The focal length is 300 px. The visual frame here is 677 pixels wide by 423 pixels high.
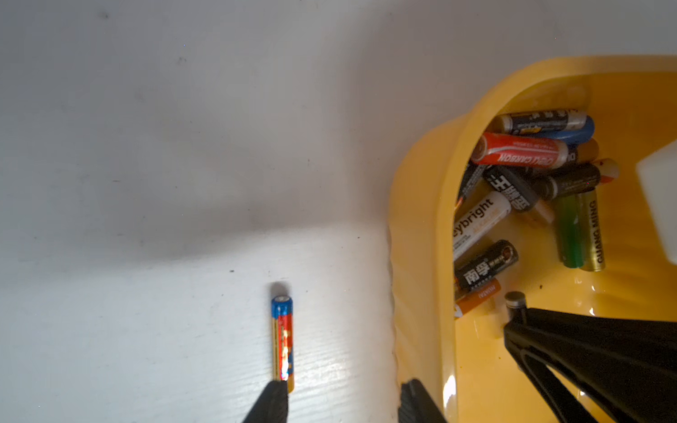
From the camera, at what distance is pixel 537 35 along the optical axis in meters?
0.165

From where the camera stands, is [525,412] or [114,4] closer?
[114,4]

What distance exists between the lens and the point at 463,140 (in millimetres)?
87

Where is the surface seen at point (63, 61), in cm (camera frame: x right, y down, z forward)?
(-10.1, -5.1, 11.5)

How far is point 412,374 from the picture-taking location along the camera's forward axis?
13.3 cm

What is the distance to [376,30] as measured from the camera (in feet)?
0.466

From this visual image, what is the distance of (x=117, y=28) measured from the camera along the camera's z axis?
0.119 meters

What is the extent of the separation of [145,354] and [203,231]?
56 millimetres

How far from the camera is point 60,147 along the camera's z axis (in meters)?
0.117

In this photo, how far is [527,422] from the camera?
0.190m

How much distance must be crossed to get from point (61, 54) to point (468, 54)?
17.4 cm

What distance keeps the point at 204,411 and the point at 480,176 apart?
0.558ft

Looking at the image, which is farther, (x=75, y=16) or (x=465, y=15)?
(x=465, y=15)

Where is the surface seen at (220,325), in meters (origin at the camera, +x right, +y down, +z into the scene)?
(-0.053, 0.048, 0.138)

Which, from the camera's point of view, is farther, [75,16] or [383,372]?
[383,372]

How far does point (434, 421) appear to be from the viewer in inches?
2.86

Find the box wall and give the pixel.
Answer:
[418, 236]

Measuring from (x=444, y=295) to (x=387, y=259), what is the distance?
66 mm
